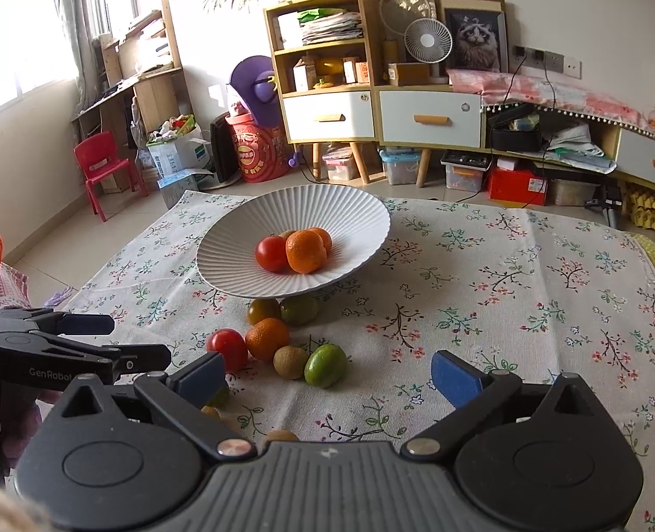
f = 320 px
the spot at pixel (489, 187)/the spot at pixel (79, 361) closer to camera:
spot at pixel (79, 361)
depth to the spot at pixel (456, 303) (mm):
271
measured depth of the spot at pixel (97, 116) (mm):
1690
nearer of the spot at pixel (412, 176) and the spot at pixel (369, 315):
spot at pixel (369, 315)
